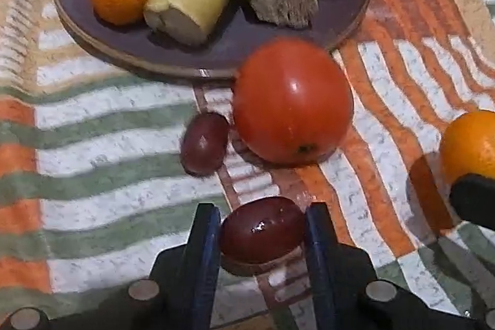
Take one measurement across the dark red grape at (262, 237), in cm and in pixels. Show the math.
Physical size ~ 2.2 cm
Opposite edges: (262, 198), (262, 263)
Size in pixels = 263 - 198 = 65 px
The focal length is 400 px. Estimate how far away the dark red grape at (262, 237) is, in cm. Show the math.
Distance = focal length * physical size / size in pixels = 400 * 2.2 / 65 = 13.5 cm
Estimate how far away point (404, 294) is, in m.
0.076
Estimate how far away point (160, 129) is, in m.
0.164
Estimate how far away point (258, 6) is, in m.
0.201
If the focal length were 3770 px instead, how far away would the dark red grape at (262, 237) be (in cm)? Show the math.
Distance = focal length * physical size / size in pixels = 3770 * 2.2 / 65 = 127.6 cm
